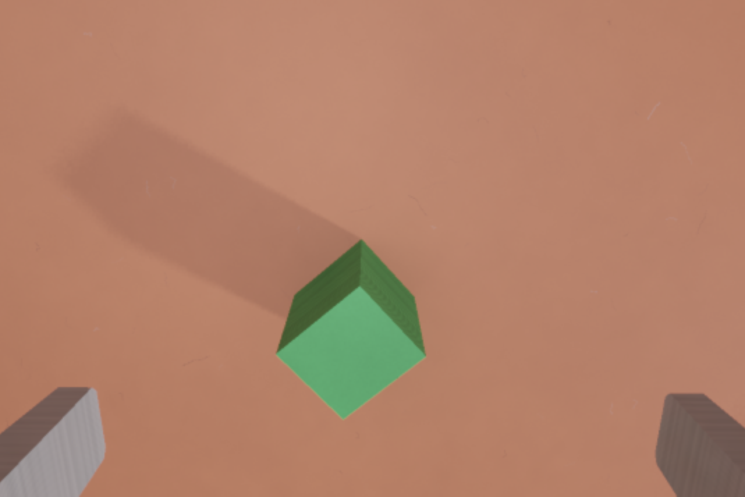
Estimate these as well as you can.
What distance is the block from the camera at?
[A] 4 centimeters
[B] 8 centimeters
[C] 2 centimeters
[D] 16 centimeters
Answer: D
gap between jaw tips and pixel (244,277)?
[A] 10 centimeters
[B] 5 centimeters
Answer: A
Before approaching pixel (240,176), how far must I move horizontally and vertically to be lined up?
[A] 4 centimeters left, 3 centimeters down
[B] 4 centimeters right, 3 centimeters up
[C] 4 centimeters right, 3 centimeters down
[D] 4 centimeters left, 3 centimeters up
Answer: D
